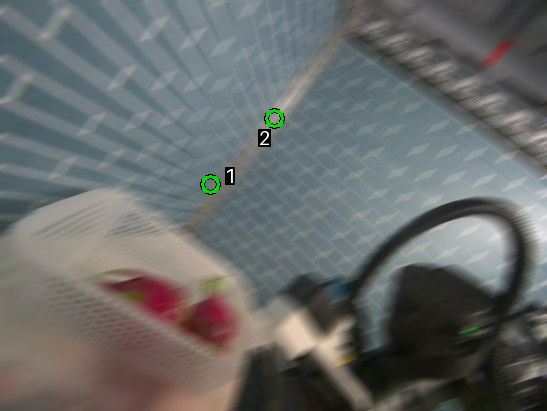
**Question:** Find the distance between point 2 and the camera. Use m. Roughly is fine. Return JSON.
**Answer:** {"result_m": 0.79}

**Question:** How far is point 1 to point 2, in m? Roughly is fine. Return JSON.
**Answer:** {"result_m": 0.30}

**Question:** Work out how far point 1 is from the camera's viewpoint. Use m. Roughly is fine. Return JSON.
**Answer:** {"result_m": 0.77}

